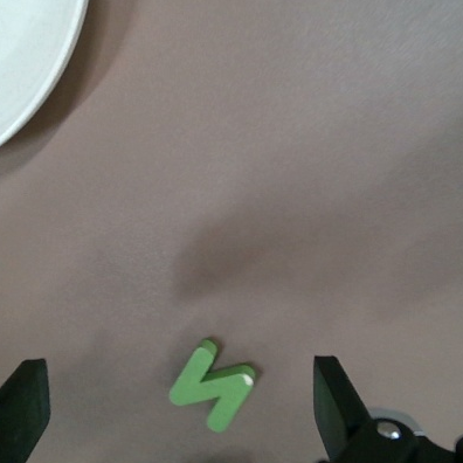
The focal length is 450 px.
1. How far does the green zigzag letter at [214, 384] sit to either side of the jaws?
right 13 millimeters
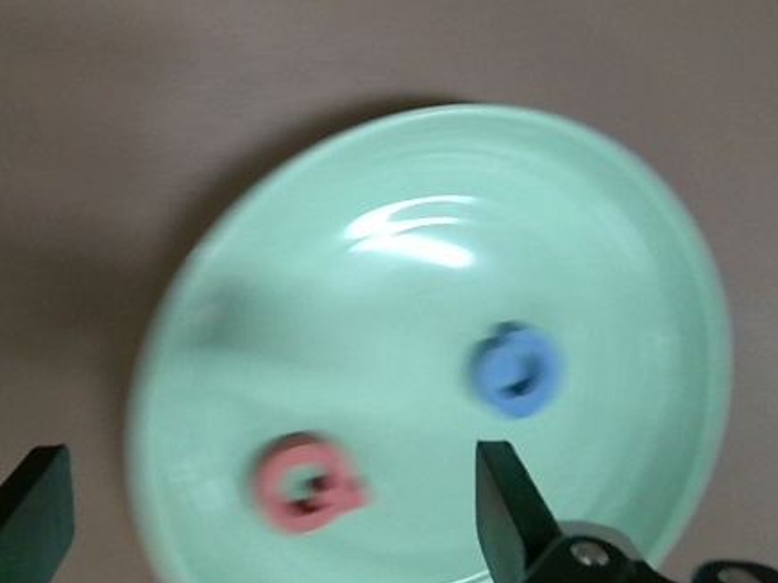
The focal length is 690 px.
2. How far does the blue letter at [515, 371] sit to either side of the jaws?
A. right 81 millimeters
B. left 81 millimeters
A.
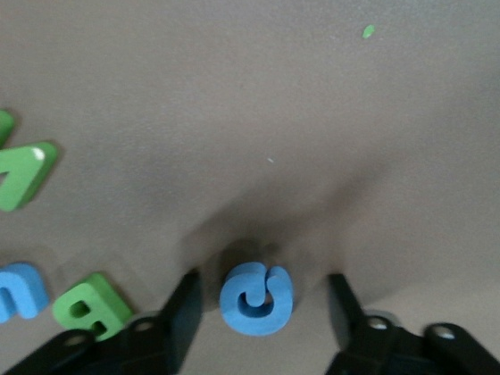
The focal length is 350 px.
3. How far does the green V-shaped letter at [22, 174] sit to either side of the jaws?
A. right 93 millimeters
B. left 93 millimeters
B.
